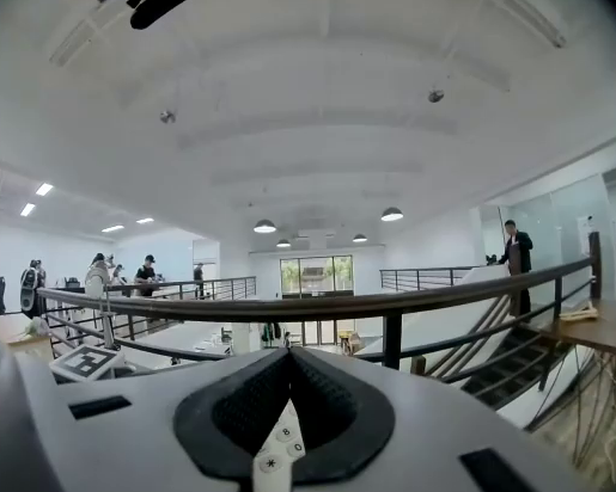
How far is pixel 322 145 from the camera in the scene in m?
3.762

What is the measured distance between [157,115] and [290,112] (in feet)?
7.487

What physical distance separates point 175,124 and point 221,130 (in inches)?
35.02

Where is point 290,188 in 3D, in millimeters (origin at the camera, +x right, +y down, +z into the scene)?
(-526, -1772, 5386)

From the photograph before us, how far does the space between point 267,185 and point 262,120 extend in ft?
7.538

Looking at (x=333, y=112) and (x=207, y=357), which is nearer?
(x=207, y=357)

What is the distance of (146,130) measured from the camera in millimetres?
2257

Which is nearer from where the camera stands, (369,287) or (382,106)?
(382,106)

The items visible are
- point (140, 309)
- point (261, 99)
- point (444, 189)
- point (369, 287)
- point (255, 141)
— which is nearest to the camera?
point (140, 309)

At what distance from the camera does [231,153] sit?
368.0 centimetres

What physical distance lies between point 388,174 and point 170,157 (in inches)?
212.80

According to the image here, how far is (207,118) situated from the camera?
8.536 ft

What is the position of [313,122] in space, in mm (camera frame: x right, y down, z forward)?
(152, -2356, 3126)

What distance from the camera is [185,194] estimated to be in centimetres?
378.9

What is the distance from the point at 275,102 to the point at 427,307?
134.20 inches

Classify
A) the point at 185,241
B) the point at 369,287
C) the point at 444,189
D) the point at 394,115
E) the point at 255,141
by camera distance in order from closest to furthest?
the point at 394,115, the point at 255,141, the point at 444,189, the point at 185,241, the point at 369,287

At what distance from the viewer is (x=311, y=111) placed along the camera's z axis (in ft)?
9.369

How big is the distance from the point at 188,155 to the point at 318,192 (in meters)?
3.884

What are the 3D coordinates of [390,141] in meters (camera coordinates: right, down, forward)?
(1.849, -2.322, 3.624)

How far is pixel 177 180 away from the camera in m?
3.408

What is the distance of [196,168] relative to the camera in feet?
12.993

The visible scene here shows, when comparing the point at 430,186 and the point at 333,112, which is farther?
the point at 430,186

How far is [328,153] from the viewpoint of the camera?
160.02 inches
